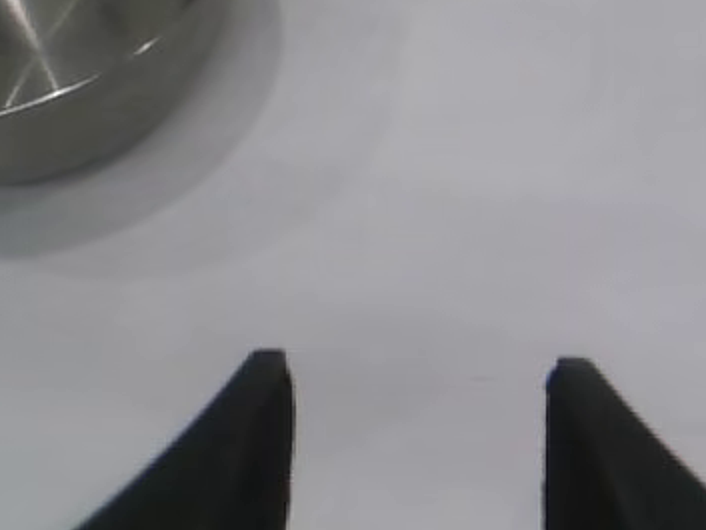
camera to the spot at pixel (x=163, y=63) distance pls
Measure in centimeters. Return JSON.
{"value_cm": 27.4}
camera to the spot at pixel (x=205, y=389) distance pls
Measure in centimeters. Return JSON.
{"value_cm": 28.2}
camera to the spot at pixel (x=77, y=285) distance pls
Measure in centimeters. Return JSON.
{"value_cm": 30.0}
